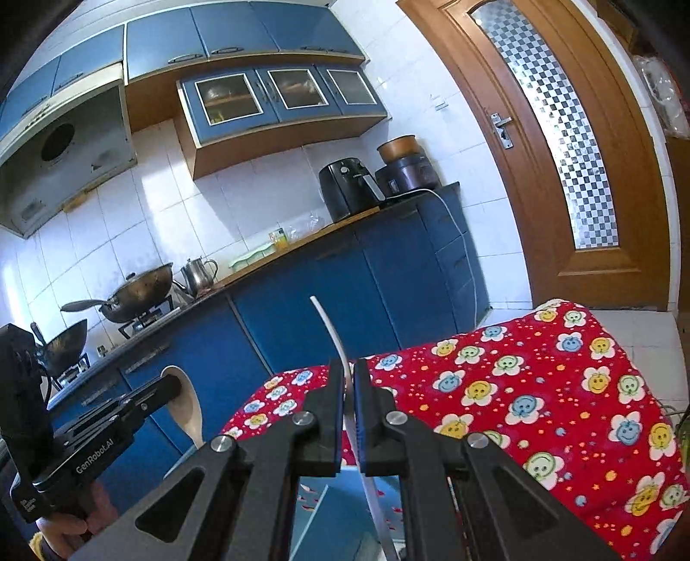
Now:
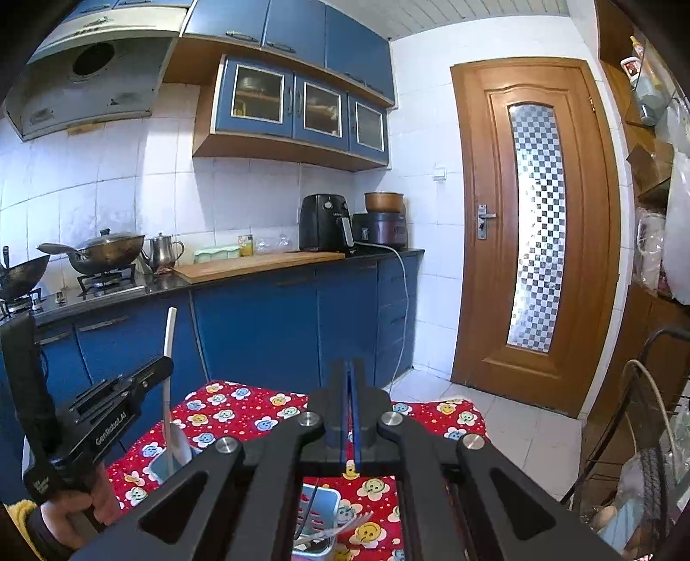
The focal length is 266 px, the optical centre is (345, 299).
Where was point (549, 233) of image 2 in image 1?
[569, 118]
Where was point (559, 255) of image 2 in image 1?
[589, 137]
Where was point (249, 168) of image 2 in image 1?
[253, 169]
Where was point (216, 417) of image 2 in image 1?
[276, 412]
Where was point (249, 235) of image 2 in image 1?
[278, 229]
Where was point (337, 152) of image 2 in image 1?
[331, 119]
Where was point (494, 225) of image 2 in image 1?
[514, 130]
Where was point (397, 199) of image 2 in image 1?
[410, 140]
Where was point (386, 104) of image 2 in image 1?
[356, 61]
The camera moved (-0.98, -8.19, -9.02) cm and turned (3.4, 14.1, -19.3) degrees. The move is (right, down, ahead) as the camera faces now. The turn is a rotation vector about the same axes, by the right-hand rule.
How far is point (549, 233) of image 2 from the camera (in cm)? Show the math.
Match in image 1: (569, 118)
Lens distortion: too large to triangulate
Depth by eye ≈ 96.8 cm
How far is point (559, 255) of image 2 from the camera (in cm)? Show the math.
Match in image 1: (589, 137)
Lens distortion: too large to triangulate
Depth by eye ≈ 95.5 cm
